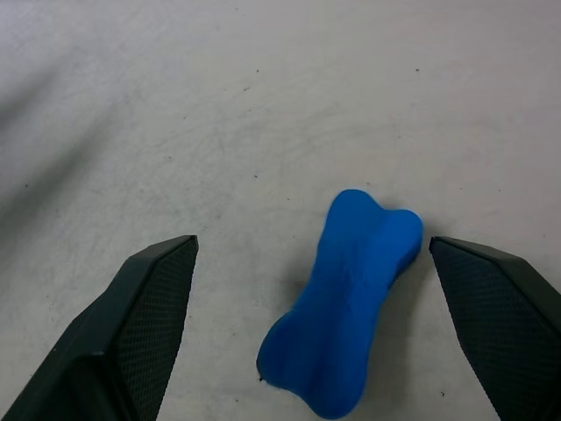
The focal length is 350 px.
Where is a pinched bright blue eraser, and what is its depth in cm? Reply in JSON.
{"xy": [314, 351], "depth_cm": 9.8}
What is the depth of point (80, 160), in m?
0.188
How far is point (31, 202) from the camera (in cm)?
18.0
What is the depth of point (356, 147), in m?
0.157
